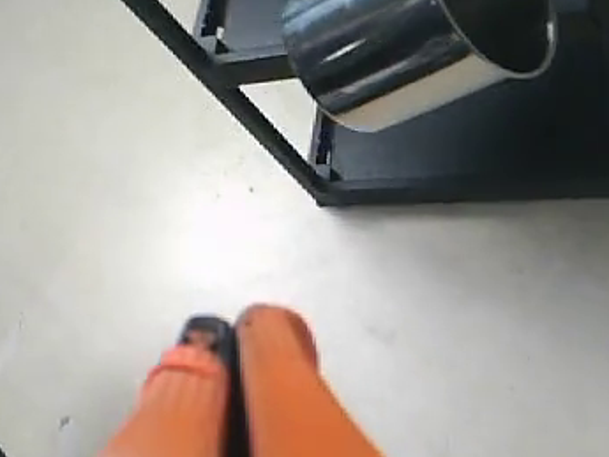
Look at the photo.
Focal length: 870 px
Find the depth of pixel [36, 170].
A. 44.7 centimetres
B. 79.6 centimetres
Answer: B
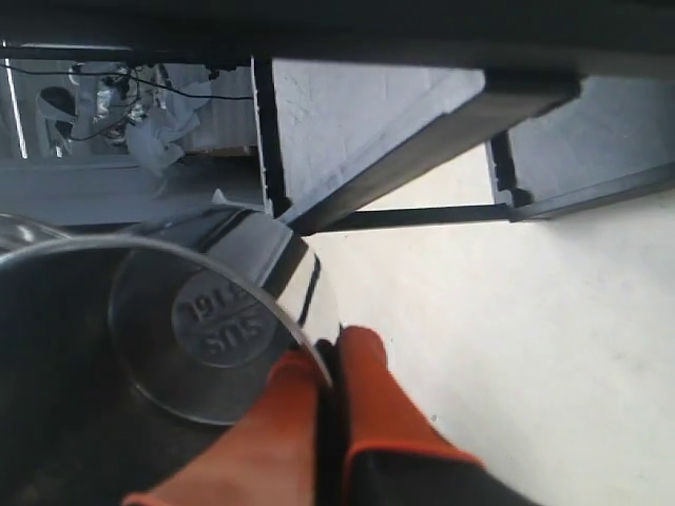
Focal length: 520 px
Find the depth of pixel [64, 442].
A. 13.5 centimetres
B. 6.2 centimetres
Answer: A
